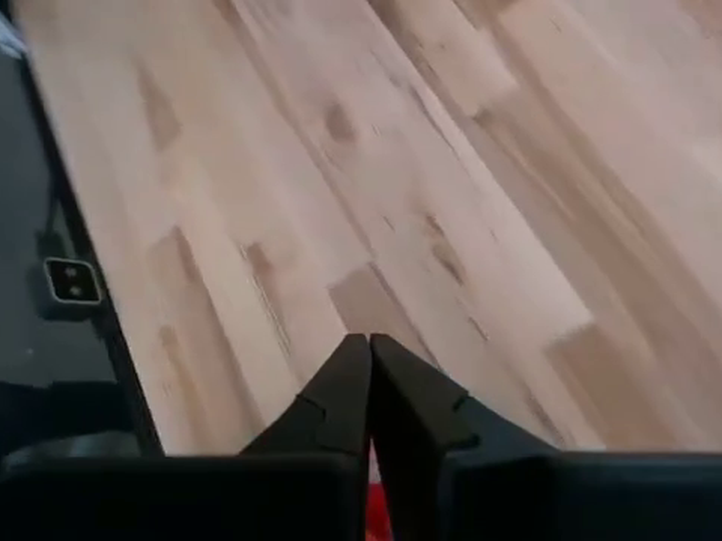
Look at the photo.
[INFO] farther item, the point at (445,154) vs the point at (656,214): the point at (445,154)
[INFO] depth at the point at (605,392): 0.270 m
[INFO] the point at (656,214) to the point at (447,230) dist: 0.112 m
[INFO] the point at (214,227) depth (from camera): 0.383 m
